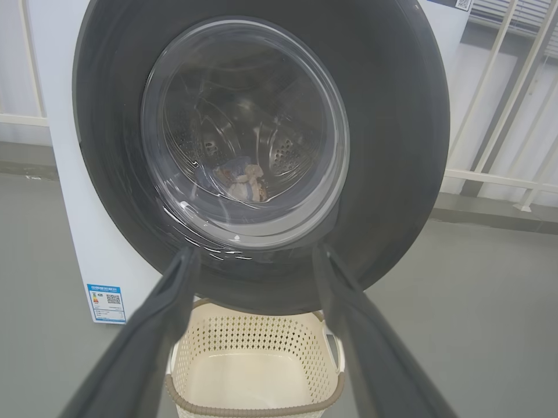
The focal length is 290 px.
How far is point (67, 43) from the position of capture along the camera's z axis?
0.335m

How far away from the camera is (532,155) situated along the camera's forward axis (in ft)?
4.891

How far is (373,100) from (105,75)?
0.320m

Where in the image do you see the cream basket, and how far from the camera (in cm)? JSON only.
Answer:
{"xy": [253, 355], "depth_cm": 60.7}

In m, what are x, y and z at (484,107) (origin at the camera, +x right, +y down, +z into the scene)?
(0.991, -0.489, 1.375)

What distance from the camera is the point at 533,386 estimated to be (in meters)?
0.636

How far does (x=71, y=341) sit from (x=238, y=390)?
14.21 inches

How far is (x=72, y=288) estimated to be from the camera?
2.218 ft

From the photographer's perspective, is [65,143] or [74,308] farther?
[74,308]

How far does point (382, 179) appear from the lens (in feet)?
1.015

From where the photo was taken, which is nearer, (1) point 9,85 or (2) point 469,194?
(1) point 9,85

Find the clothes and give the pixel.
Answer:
(236, 173)

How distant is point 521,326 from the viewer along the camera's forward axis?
816mm

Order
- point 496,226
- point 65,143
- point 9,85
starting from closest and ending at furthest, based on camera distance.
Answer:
point 65,143 → point 9,85 → point 496,226

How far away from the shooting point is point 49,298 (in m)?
0.641

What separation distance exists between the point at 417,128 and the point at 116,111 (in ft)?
1.219

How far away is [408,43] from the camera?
0.775 ft

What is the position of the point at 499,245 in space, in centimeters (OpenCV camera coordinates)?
(96.9, 16.0, 127.0)

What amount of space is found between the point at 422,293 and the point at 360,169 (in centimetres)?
72.5
